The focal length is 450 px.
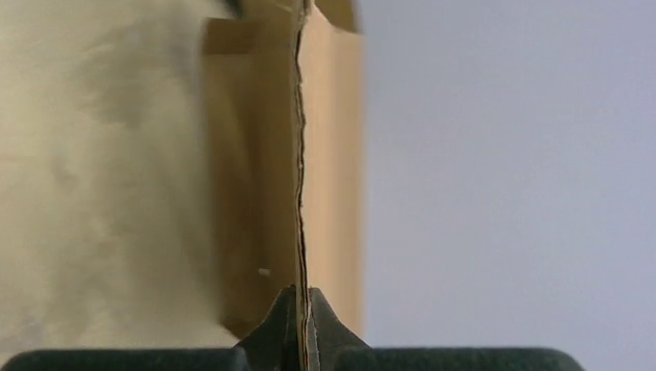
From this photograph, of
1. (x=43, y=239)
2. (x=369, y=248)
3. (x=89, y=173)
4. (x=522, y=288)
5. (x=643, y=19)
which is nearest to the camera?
(x=43, y=239)

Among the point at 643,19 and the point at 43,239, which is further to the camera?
the point at 643,19

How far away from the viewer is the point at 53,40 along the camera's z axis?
38.6cm

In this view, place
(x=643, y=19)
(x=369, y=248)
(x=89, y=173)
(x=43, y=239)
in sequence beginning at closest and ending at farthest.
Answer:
(x=43, y=239), (x=89, y=173), (x=643, y=19), (x=369, y=248)

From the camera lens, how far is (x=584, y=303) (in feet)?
1.861

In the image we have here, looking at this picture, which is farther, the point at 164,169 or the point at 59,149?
the point at 164,169

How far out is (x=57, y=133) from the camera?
1.269 feet

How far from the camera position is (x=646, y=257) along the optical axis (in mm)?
519

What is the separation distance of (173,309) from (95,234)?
12.0 cm

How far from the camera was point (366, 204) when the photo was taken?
0.702 m

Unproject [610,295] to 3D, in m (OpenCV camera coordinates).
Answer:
(0.338, 0.132, 0.549)

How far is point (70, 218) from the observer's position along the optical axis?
393mm

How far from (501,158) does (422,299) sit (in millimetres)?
259

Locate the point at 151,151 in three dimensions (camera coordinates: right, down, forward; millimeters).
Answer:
(-184, -35, 460)

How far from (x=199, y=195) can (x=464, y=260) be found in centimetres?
37.5

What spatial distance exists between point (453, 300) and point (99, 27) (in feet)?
1.877

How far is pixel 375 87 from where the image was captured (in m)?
0.631

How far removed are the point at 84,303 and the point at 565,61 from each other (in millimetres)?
546

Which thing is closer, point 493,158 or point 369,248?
point 493,158

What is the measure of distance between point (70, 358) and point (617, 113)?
0.568m

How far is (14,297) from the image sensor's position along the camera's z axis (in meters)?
0.355

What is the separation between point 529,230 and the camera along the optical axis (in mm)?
576

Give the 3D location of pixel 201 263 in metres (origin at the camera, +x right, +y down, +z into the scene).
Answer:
(-0.145, 0.089, 0.507)
